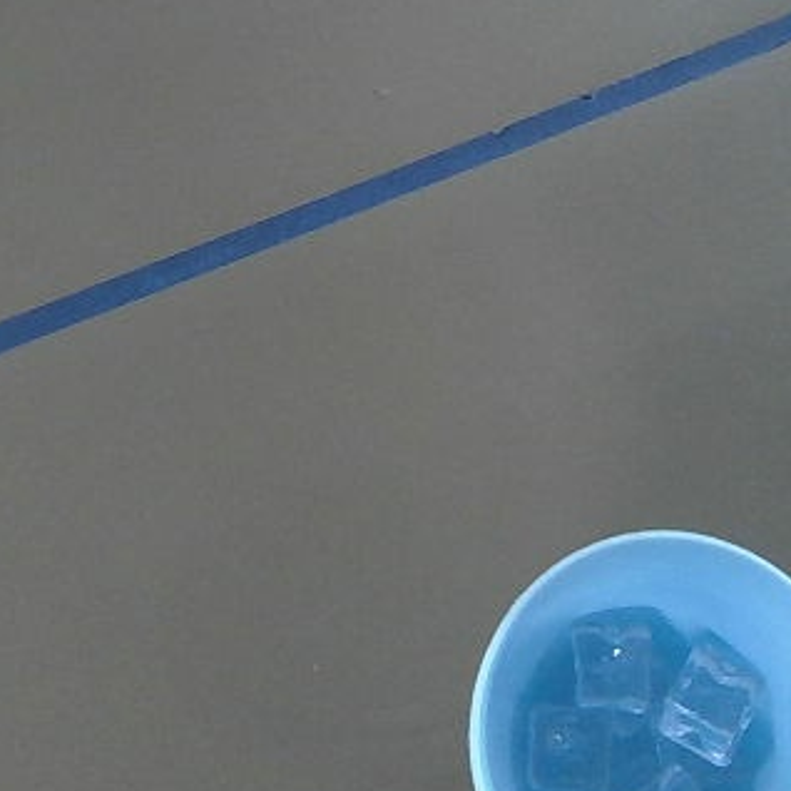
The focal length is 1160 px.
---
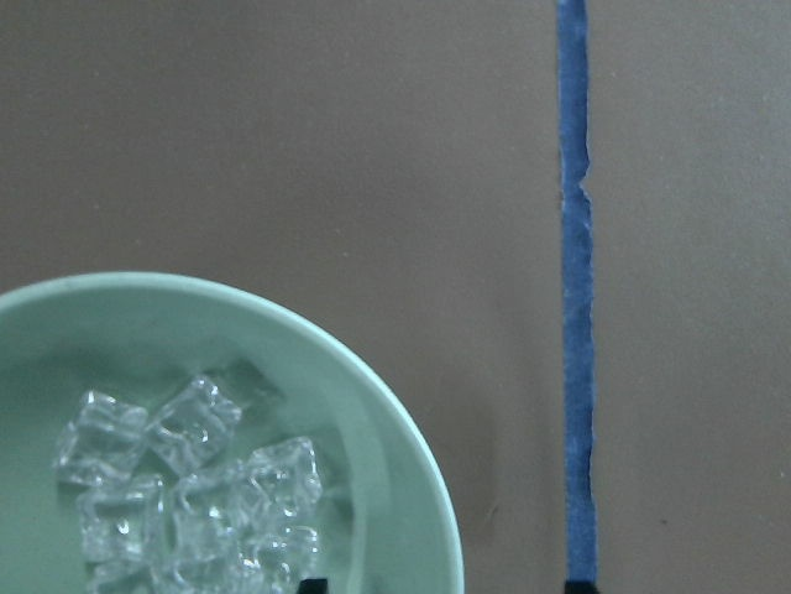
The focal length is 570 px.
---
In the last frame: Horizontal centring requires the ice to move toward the right.
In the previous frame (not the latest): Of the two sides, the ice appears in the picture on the right.
